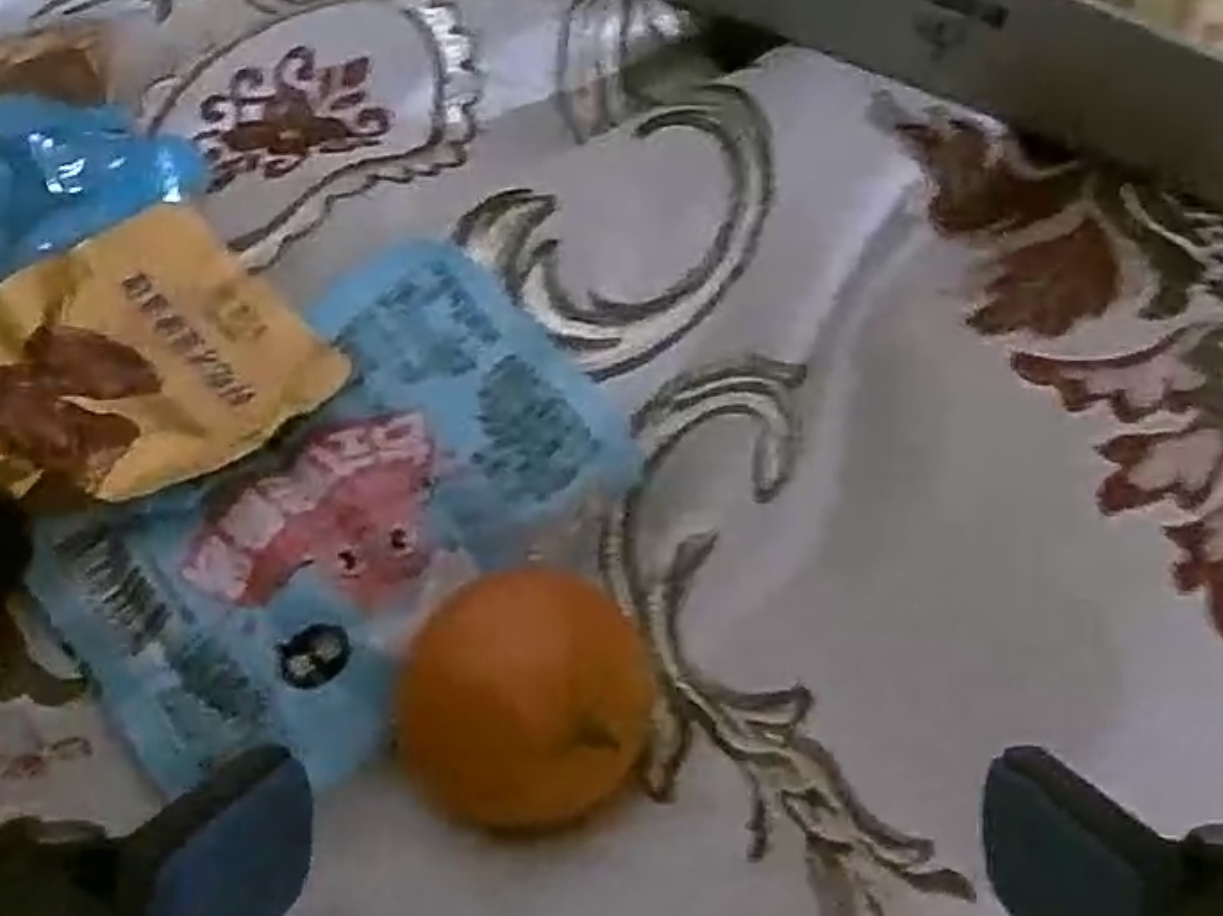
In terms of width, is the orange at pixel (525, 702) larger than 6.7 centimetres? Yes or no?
no
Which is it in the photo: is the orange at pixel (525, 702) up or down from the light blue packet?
down
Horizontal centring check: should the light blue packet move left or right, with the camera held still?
right
